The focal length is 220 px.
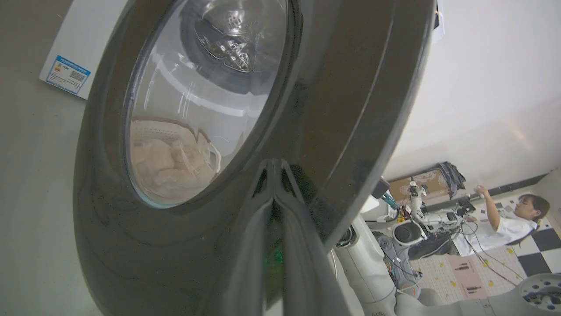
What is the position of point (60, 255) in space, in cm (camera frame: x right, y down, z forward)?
(-46.1, 21.7, 42.8)

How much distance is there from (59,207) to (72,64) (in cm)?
33.4

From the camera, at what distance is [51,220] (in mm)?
432

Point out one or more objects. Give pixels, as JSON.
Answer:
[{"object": "seated person", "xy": [509, 220]}]

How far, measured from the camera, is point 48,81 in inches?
19.49

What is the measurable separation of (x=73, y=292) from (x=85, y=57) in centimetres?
51.6

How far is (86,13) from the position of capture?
1.299ft

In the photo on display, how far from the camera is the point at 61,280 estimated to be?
417 millimetres

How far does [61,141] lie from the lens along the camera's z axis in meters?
0.487

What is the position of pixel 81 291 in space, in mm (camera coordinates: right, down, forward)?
(-425, 299, 438)

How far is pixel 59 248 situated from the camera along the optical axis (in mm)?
430

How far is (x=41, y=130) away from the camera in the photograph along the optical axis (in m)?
0.461

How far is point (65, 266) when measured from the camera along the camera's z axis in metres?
0.429
